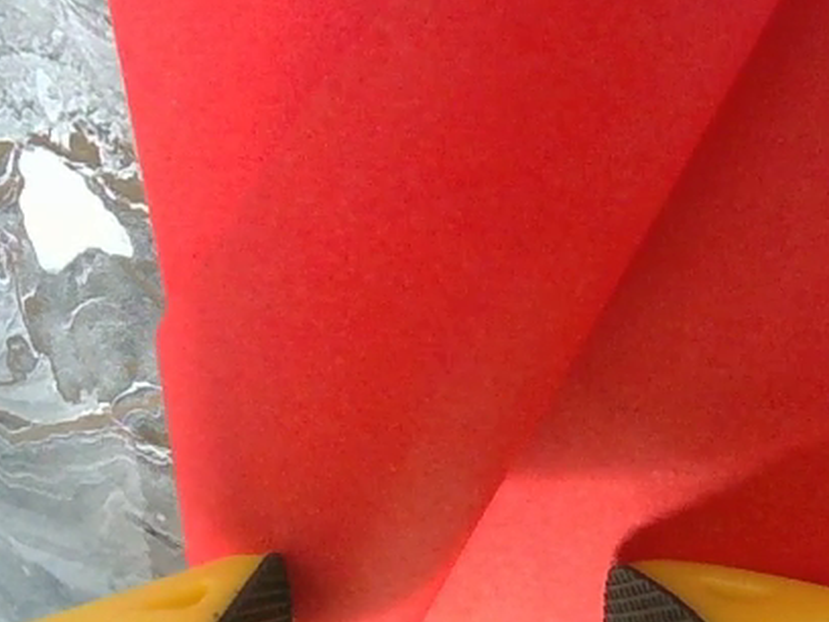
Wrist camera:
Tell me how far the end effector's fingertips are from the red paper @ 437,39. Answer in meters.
Approximately 0.062 meters.
